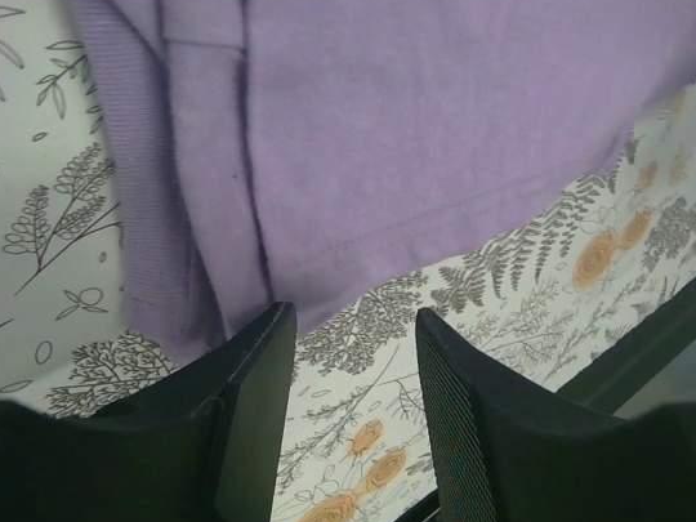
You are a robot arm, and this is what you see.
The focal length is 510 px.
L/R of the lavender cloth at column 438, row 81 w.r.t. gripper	right
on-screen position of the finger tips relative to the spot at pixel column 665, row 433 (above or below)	above
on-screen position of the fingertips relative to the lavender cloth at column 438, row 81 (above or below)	below
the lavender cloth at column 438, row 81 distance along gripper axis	5.5 centimeters
